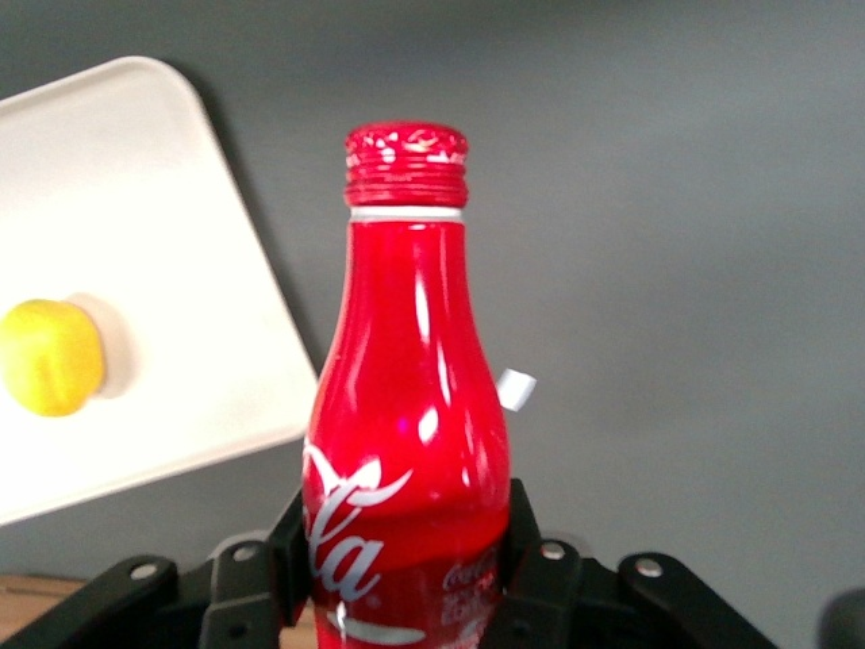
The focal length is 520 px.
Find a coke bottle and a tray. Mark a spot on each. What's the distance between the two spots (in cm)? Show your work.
Coke bottle: pixel (408, 406), depth ≈ 10.3 cm
Tray: pixel (164, 218), depth ≈ 33.8 cm
Gap in the image plane ≈ 19.3 cm
Depth gap = 33.8 − 10.3 = 23.5 cm
Distance = √(gap in the image plane² + depth gap²) = √(19.3² + 23.5²) = 30.4 cm
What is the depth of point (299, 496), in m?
0.132
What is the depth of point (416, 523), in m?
0.103
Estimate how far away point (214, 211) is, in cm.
33.7
